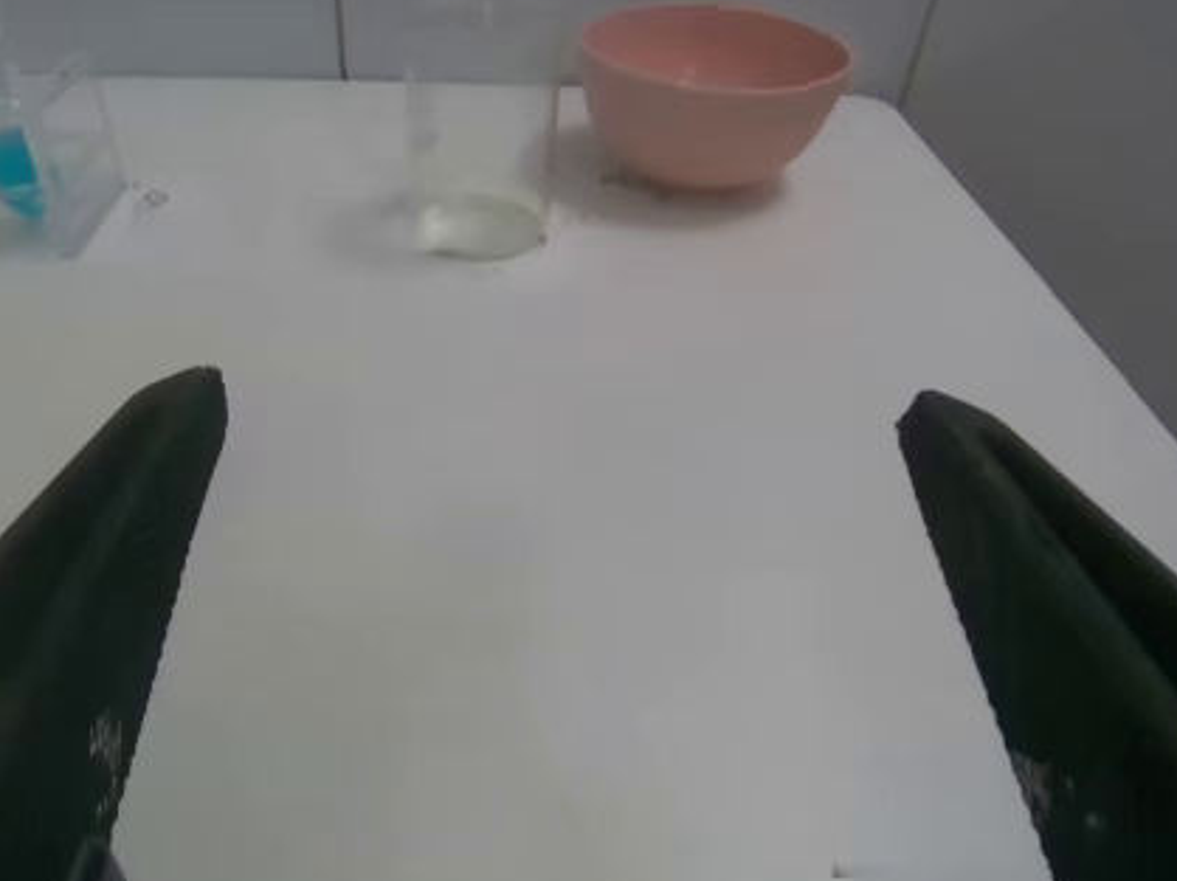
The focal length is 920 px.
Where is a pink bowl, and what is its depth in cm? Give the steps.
Pixel: (713, 125)
Edge pixels: (587, 95), (837, 95)
Size in the image = 837 - 587 = 250 px
Physical size ≈ 12.7 cm
Depth = focal length · physical size / size in the image = 920 · 12.7 / 250 = 46.7 cm
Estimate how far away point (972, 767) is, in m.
0.255
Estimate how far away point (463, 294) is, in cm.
43.5
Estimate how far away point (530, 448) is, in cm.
35.3
